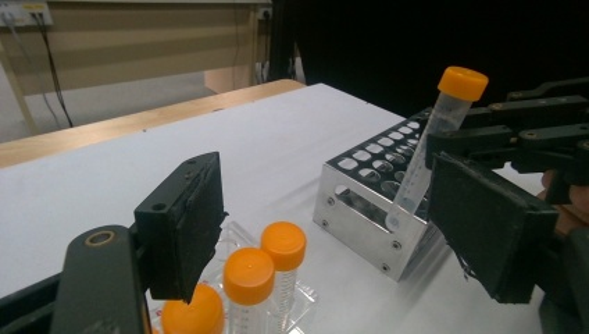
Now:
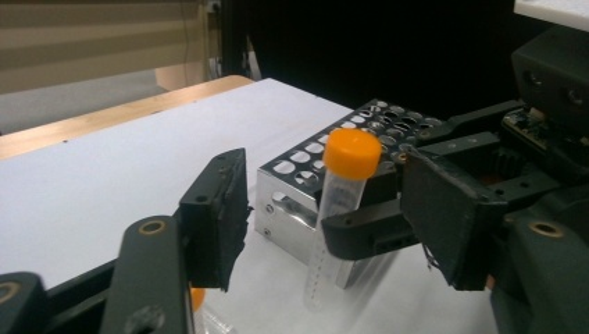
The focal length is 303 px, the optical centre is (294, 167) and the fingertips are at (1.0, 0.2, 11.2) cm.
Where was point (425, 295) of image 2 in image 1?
[477, 296]
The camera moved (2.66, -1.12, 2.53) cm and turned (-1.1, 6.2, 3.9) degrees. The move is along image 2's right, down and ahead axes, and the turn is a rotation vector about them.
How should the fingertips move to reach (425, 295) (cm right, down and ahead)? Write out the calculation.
Match in image 1: (477, 296)
Lens distortion: small
Without the rotation = (477, 296) rotated by (1.1, -6.2, -3.9) degrees = (441, 271)
Disparity in y = 271 - 295 = -24 px
Pixels from centre = 271 - 167 = 104 px
Depth = (focal length * move down - pixels from centre * move ahead) / disparity = (303 * (-1.12) - 104 * 2.53) / (-24) = (-339.36 - 263.12) / (-24) = -602.48 / (-24) = 25.1 cm
Right of the camera: about 11.0 cm
Down from the camera: about 10.8 cm
From the fingertips = (right, down, depth) - fingertips = (11.0, 10.8, 25.1) - (1.0, 0.2, 11.2) = (10.0, 10.6, 13.9) cm
If I closed now, would that point be between the fingertips? no
